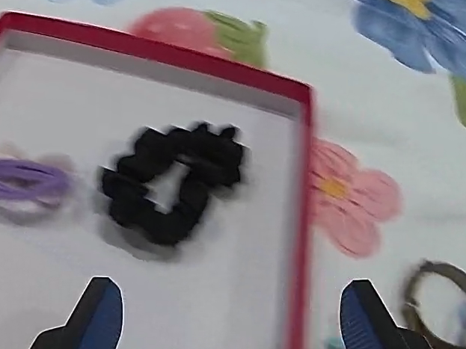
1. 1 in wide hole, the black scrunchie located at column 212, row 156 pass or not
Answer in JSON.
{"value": false}
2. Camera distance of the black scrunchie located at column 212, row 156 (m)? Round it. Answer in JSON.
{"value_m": 0.23}
